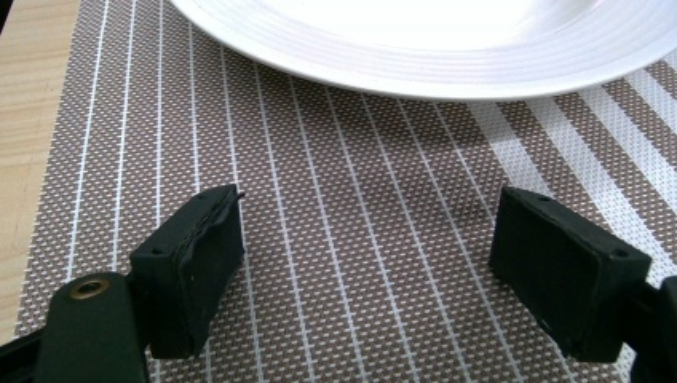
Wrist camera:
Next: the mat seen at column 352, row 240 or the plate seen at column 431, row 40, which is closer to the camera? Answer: Closer: the mat
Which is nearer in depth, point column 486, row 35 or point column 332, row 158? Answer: Closer: point column 332, row 158
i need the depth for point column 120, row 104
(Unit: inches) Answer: It's about 5.2 inches away.
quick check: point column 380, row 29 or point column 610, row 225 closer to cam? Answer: I'd say point column 610, row 225.
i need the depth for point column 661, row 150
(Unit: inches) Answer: Its depth is about 4.7 inches.
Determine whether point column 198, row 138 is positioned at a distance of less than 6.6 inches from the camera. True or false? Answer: True.
